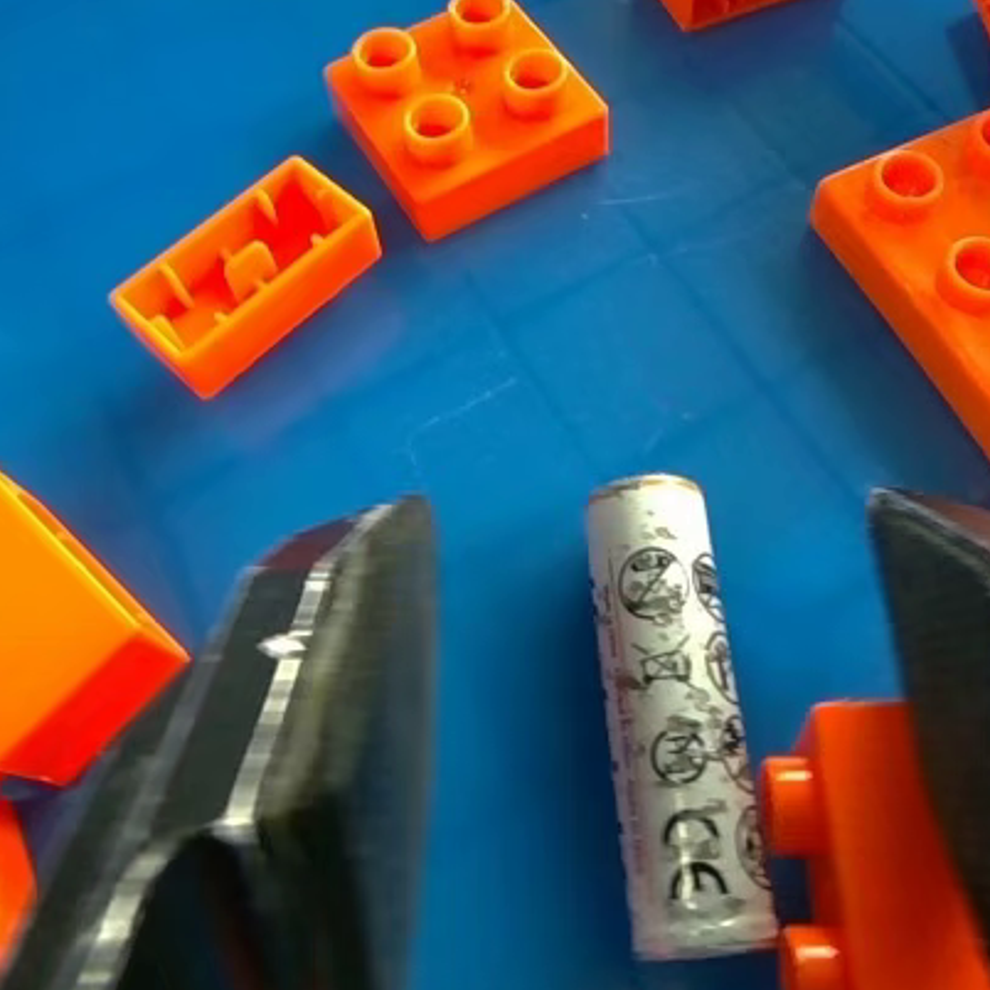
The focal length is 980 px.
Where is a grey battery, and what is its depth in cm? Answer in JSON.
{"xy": [700, 900], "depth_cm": 8.7}
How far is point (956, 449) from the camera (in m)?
0.12
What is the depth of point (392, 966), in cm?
7.5
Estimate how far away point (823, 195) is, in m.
0.13
